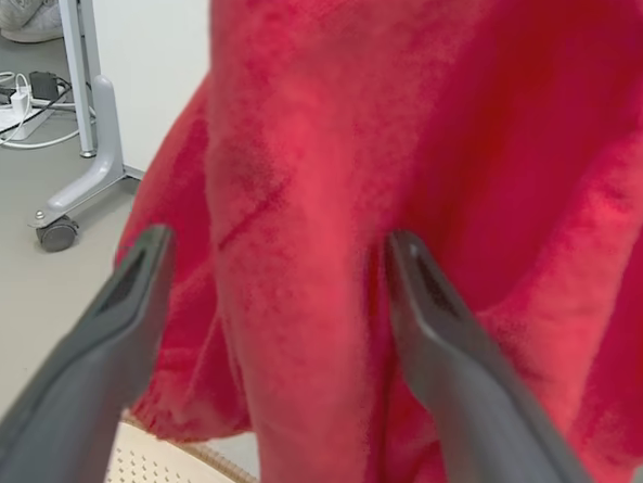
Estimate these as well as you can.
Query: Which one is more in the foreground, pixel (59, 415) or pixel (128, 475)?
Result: pixel (59, 415)
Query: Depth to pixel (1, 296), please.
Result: approximately 76.5 cm
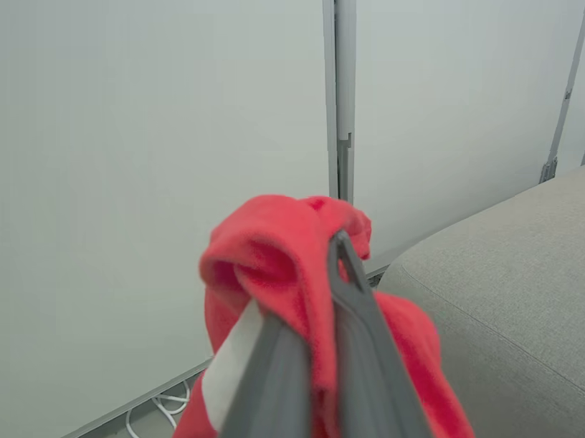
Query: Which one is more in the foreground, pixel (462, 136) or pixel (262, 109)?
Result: pixel (262, 109)
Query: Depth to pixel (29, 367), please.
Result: approximately 59.9 cm
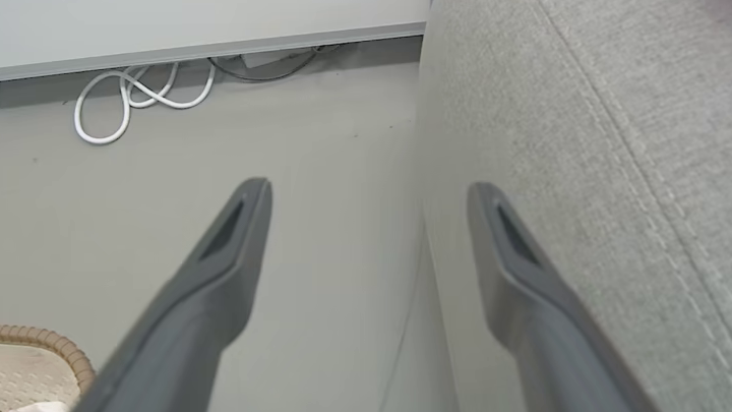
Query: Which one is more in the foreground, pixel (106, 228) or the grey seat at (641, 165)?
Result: the grey seat at (641, 165)
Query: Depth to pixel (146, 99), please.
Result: approximately 71.0 cm
